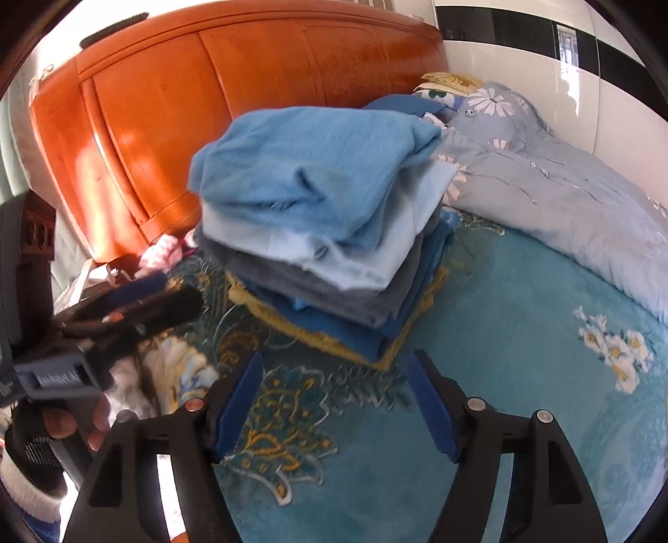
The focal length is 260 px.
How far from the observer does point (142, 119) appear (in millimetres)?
322

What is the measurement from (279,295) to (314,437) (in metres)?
0.166

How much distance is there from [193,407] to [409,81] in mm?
1169

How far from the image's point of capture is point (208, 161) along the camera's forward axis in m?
0.220

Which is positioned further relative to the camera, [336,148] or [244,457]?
[244,457]

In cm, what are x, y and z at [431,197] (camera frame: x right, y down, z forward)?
(8.4, -7.6, 19.6)

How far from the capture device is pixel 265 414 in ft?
0.861

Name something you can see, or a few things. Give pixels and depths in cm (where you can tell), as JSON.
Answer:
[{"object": "teal floral bedspread", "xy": [522, 376], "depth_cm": 23.9}, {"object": "grey flowered duvet", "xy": [564, 196]}, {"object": "folded light blue sweater", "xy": [309, 176], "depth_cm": 15.1}]

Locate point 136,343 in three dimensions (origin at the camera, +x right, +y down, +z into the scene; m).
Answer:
(-0.089, 0.025, 0.089)

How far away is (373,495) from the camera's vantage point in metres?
0.187

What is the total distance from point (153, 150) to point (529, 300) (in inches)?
29.10

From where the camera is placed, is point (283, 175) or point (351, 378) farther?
point (351, 378)

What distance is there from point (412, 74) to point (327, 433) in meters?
1.202

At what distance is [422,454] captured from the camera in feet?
0.687

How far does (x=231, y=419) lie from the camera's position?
73 mm

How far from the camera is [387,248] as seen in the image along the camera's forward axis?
17.6 cm

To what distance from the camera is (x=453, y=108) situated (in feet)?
2.195

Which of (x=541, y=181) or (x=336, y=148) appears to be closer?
(x=336, y=148)
